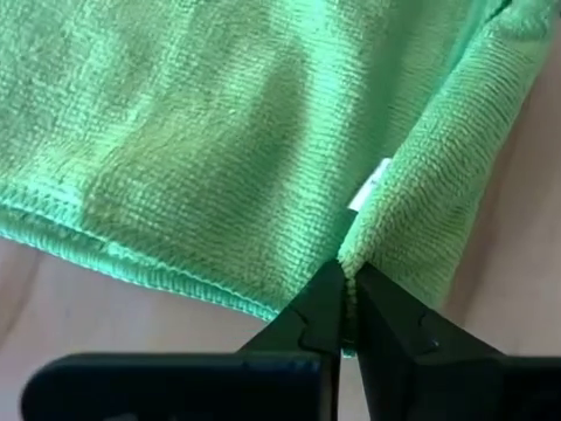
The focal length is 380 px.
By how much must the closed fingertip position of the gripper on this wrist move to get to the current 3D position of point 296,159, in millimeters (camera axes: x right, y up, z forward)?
(-16, 36, 9)

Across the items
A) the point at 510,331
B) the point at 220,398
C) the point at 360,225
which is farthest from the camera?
the point at 510,331

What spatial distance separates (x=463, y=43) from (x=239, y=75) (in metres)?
0.08

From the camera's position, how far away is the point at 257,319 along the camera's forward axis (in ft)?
0.39

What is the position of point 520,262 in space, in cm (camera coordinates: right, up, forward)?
(8.6, -1.9, 12.7)

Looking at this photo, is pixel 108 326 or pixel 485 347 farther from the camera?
pixel 108 326

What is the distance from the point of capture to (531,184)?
5.14 inches

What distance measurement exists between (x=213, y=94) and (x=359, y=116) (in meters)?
0.05

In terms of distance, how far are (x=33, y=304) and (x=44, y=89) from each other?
0.06 m

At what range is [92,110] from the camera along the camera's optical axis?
0.383ft

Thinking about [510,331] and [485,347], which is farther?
[510,331]

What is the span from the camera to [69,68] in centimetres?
11.9

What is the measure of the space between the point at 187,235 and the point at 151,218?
1.1 cm

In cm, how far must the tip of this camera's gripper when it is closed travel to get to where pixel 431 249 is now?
2.5

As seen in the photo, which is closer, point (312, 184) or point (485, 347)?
point (485, 347)

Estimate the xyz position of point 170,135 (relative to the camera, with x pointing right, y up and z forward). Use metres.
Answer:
(-0.032, 0.022, 0.114)

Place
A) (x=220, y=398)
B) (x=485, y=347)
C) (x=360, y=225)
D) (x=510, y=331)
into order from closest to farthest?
(x=220, y=398), (x=485, y=347), (x=360, y=225), (x=510, y=331)

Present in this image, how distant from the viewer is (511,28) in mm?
111

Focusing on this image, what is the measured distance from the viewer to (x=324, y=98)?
0.12m

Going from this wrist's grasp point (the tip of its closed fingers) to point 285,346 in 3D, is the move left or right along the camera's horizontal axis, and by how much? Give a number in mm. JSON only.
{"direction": "left", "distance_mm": 20}

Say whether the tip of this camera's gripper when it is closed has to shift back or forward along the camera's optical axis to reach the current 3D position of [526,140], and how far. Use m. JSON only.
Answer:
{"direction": "forward", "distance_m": 0.024}

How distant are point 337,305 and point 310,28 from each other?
0.305ft

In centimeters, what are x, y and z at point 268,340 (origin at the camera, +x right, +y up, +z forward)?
(-0.2, -2.2, 6.3)

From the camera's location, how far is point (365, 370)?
86mm

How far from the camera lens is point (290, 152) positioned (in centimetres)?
11.8

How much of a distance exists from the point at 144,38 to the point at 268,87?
0.135ft

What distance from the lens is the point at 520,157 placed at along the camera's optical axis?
0.13 meters
